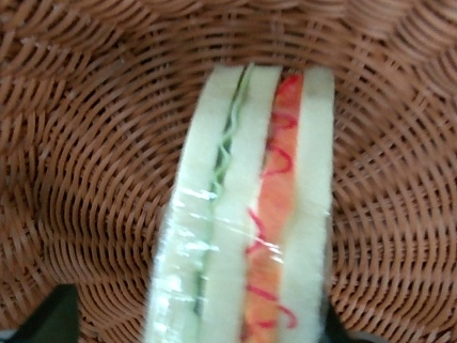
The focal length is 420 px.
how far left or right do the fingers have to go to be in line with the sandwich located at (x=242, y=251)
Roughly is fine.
right 2 cm

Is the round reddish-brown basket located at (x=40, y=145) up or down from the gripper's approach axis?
up

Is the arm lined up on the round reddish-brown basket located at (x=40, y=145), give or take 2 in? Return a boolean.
false

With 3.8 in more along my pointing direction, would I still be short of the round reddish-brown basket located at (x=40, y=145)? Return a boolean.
false

